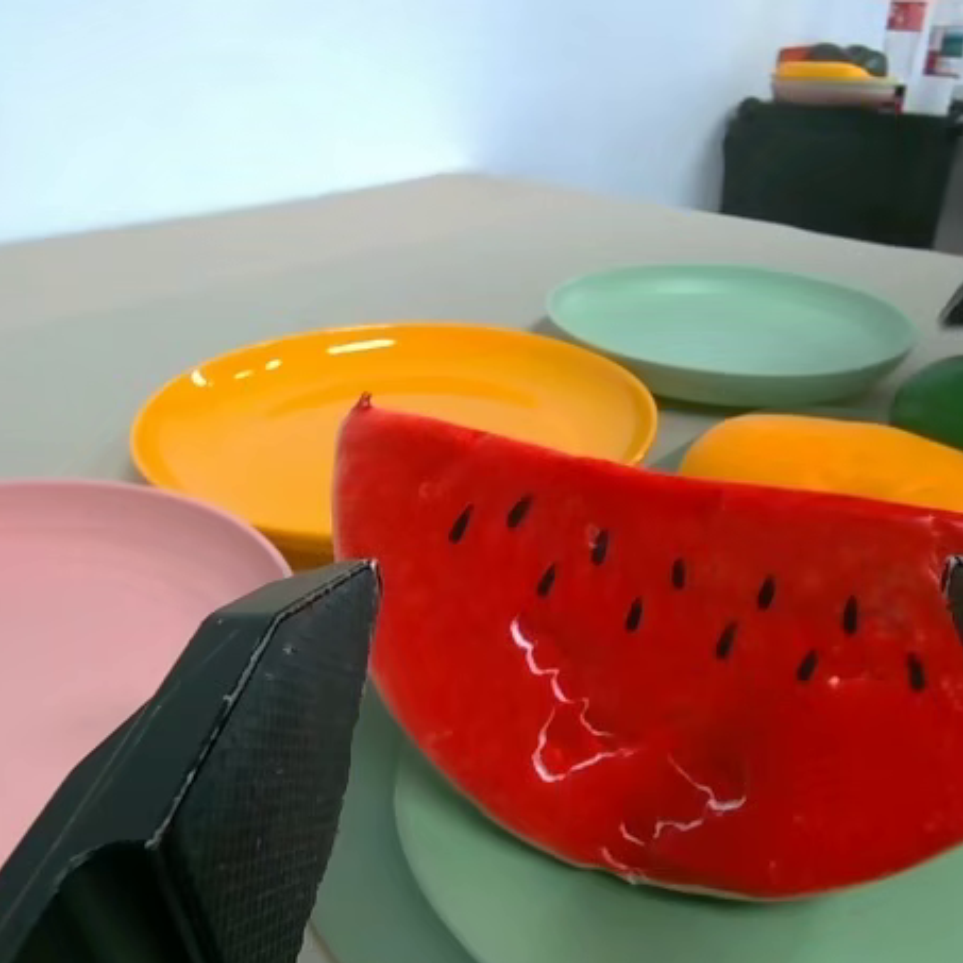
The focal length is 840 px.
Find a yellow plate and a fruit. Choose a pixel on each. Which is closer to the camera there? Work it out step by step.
Yellow plate: at (237, 434), depth: about 32.8 cm
Fruit: at (689, 681), depth: about 15.0 cm
Compare the depths: 15.0 < 32.8
Answer: fruit
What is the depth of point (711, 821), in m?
0.15
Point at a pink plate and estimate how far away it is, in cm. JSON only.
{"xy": [58, 594], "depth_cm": 23.7}
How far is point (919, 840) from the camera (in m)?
0.13
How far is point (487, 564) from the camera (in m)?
0.16
